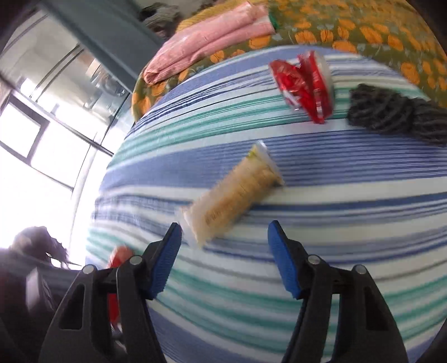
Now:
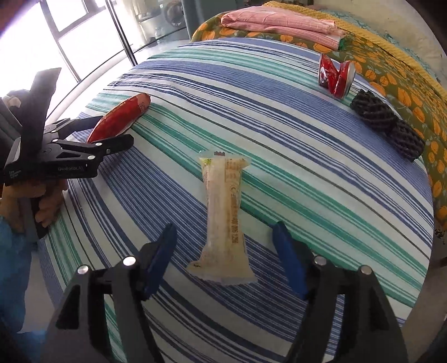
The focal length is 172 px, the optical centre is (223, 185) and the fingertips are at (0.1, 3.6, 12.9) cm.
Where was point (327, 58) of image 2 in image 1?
[282, 69]
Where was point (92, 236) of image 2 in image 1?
out of view
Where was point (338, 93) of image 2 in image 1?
[324, 113]
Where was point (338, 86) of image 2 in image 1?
[320, 105]
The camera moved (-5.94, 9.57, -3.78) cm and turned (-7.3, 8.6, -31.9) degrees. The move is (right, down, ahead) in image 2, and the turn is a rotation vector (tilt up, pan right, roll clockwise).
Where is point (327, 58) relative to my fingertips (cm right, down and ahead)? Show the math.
Same point in image 1: (282, 69)
Lens distortion: too large to triangulate
Depth ≈ 15.5 cm
Right of the camera ≈ 14.4 cm
Down from the camera ≈ -17.4 cm
Offset = (right, down, depth) − fingertips = (14.4, -17.4, 15.5) − (0.1, 3.6, 12.9) = (14.3, -21.0, 2.6) cm
Would the fingertips close on that exact spot? no
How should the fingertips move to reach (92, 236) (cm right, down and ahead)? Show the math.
Same point in image 1: out of view, so can't triangulate
Depth ≈ 13.4 cm
Right of the camera ≈ -13.6 cm
Down from the camera ≈ 5.3 cm
Offset = (right, down, depth) − fingertips = (-13.6, 5.3, 13.4) − (0.1, 3.6, 12.9) = (-13.7, 1.7, 0.5) cm
Would the fingertips close on that exact spot? no
